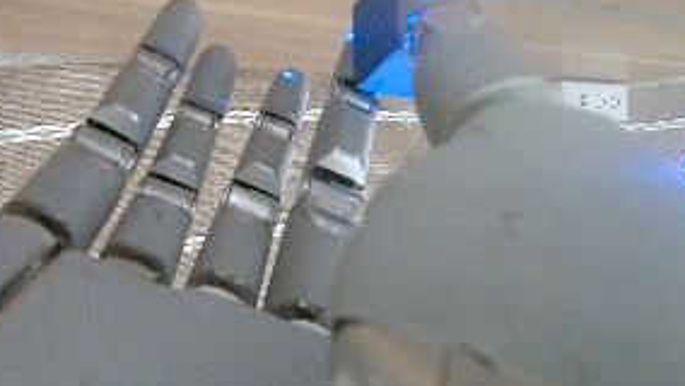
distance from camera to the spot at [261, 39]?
Looks like 409 millimeters.
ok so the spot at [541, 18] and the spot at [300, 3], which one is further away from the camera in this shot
Farther: the spot at [541, 18]
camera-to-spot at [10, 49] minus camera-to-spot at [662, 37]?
Around -106 millimeters, I think.
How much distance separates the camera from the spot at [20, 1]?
Close to 288 millimeters.
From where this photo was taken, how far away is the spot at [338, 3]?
About 339 millimeters.
